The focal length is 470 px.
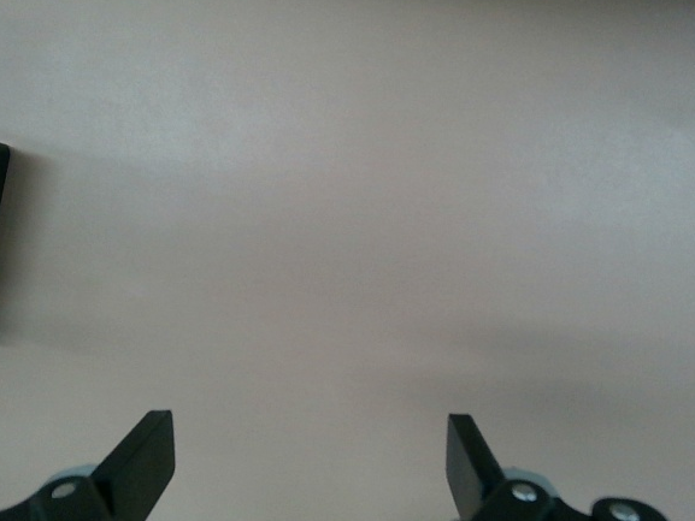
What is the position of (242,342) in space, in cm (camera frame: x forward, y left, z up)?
(59.4, 13.4, -10.4)

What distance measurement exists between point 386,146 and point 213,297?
0.29 metres

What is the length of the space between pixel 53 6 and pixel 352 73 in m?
0.37

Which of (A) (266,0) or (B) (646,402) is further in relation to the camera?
(B) (646,402)

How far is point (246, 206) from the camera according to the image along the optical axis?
575 millimetres

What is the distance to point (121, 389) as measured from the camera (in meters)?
0.60

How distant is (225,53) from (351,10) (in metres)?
0.16

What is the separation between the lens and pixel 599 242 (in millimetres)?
572

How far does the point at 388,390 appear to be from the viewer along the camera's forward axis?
0.60m

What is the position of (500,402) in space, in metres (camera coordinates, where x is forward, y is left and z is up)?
(0.596, -0.195, -0.182)

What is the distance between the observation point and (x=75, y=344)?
599mm

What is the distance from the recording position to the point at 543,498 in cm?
10.3

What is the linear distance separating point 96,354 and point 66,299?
0.08m

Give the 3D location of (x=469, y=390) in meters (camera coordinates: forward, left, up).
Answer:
(0.595, -0.155, -0.166)

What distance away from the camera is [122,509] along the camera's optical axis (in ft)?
0.39

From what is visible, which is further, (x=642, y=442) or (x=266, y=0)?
(x=642, y=442)

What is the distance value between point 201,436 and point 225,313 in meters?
0.17

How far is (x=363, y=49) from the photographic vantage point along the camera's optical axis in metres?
0.55

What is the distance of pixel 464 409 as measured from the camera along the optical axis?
59.8 cm

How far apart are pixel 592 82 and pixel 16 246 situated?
74.0cm
